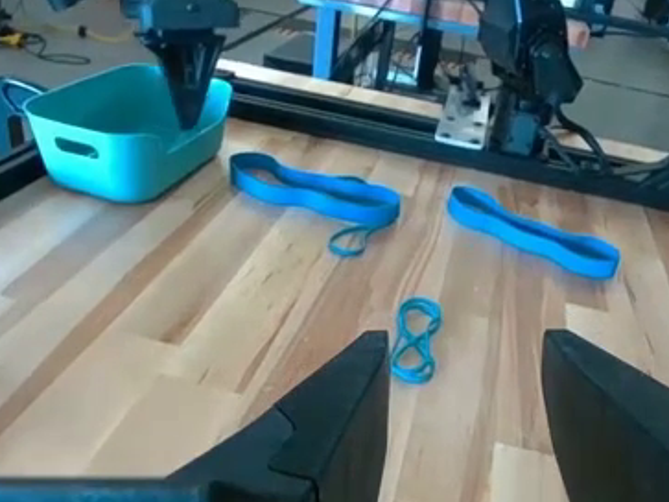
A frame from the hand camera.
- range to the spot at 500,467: 28.5 centimeters
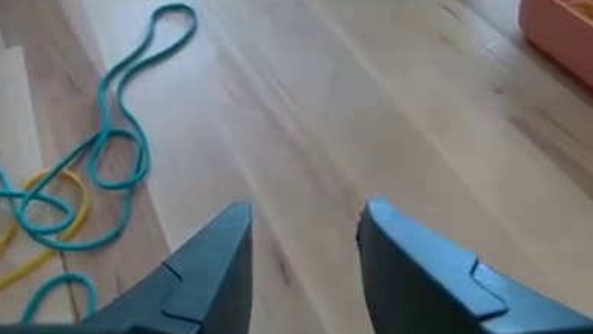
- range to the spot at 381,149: 24.2 centimeters
